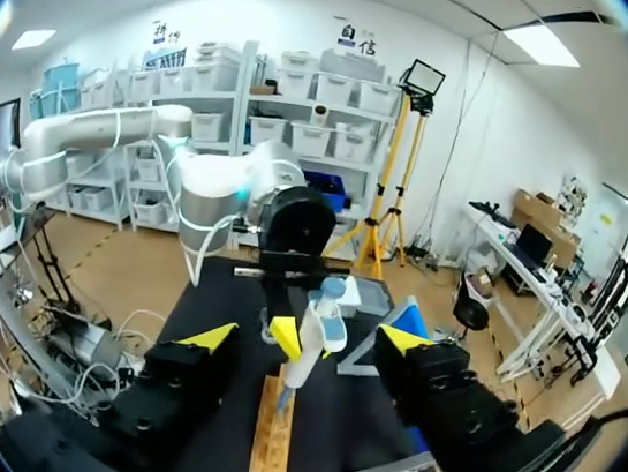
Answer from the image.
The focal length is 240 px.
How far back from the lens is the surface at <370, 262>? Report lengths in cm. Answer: In this image, the depth of the surface at <370, 262> is roughly 242.2 cm.
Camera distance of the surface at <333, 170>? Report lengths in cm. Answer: The distance between the lens and the surface at <333, 170> is 236.6 cm.
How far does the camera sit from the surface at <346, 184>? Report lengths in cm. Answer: The distance between the lens and the surface at <346, 184> is 243.1 cm.
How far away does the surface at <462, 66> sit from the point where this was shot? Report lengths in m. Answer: The distance from the camera to the surface at <462, 66> is 1.716 m.
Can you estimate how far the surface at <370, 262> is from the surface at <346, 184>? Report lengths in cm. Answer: Straight-line distance, the surface at <346, 184> to the surface at <370, 262>: 83.3 cm.
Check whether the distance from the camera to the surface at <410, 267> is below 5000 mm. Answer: yes
